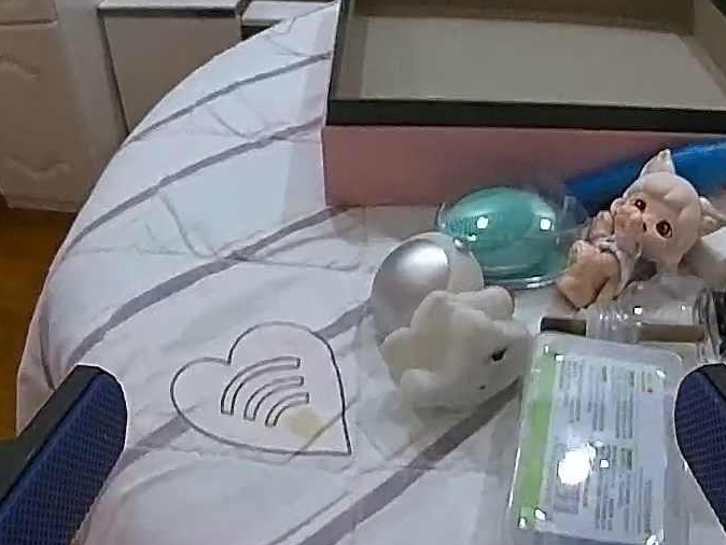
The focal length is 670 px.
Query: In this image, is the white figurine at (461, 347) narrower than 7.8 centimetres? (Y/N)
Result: Y
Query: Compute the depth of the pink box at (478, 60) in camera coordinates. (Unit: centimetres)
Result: 43.6
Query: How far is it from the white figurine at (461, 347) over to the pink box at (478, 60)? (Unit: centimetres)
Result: 25.9
